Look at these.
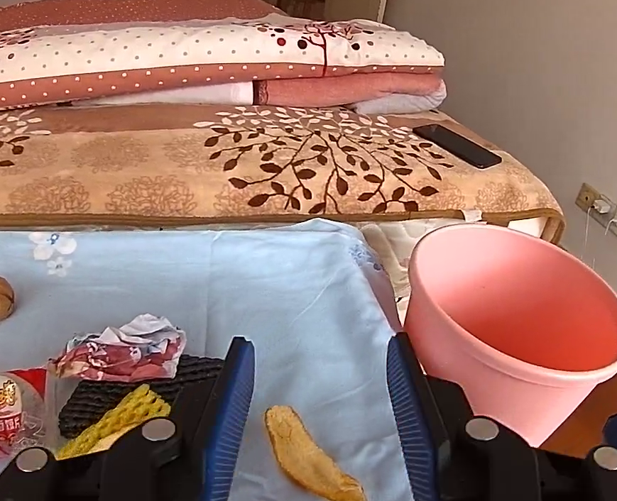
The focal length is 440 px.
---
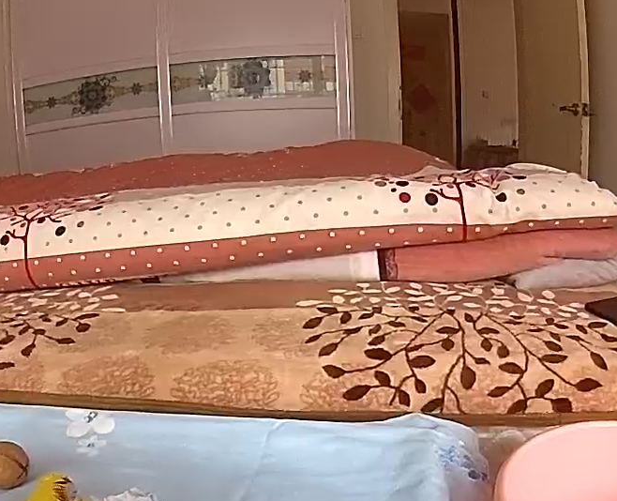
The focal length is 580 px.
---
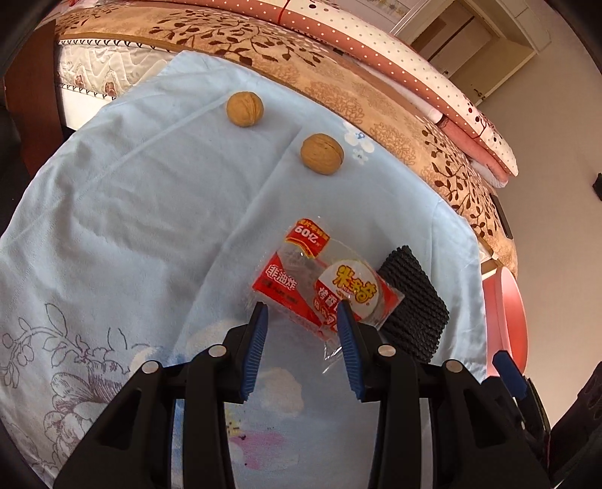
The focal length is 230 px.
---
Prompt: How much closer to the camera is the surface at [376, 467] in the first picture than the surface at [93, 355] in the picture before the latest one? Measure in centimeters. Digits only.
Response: 34.8

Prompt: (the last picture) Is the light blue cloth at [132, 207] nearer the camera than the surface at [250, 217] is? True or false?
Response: True

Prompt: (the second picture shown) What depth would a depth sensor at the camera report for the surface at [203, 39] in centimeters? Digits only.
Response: 268.7

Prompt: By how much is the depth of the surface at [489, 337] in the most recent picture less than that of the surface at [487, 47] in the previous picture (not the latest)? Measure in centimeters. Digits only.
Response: 325.7

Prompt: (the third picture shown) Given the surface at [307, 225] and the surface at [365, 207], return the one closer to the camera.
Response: surface at [307, 225]

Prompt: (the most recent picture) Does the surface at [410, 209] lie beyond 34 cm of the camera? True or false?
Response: False

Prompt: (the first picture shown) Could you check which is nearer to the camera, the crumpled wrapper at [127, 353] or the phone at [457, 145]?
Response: crumpled wrapper

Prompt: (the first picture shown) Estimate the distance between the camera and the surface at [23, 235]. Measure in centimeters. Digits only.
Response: 33.8

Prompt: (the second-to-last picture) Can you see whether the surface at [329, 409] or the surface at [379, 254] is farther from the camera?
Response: surface at [379, 254]

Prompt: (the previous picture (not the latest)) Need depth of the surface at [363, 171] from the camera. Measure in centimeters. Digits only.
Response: 153.7

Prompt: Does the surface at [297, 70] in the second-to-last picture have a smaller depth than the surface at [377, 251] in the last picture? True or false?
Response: False

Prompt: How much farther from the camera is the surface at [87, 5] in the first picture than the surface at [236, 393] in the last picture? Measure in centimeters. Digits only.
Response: 116.1

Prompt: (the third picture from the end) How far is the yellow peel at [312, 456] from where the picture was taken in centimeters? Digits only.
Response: 22.5

